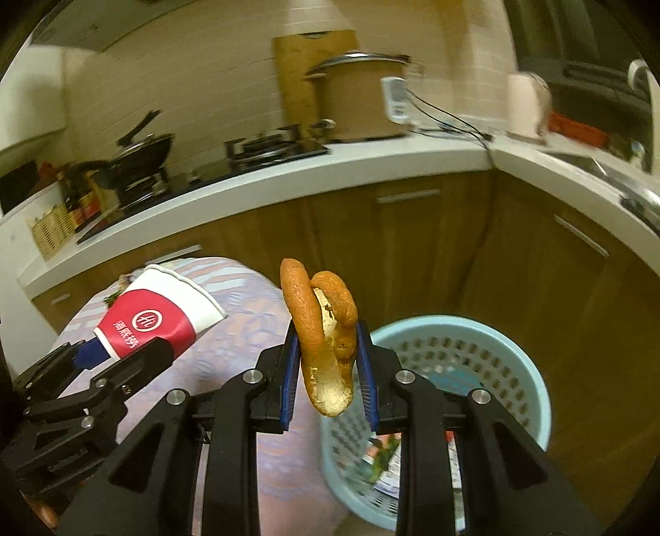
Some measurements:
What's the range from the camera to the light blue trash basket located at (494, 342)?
about 26.6 cm

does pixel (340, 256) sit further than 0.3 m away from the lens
yep

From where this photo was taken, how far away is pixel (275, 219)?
about 46.6 cm

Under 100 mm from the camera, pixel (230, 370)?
nope

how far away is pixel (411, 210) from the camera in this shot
about 51.0 cm

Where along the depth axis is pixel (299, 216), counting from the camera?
about 47.2 cm

